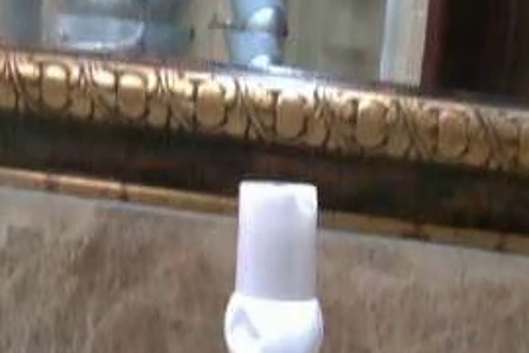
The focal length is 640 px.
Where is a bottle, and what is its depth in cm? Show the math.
Pixel: (271, 316)
Edges: (228, 345), (320, 345)
Size in the image = 320 - 228 = 92 px
Real size ≈ 3.1 cm
Depth = focal length * real size / size in the image = 640 * 3.1 / 92 = 21.6 cm
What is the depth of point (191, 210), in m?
0.333
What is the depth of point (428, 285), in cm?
32.8
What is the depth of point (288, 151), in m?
0.319
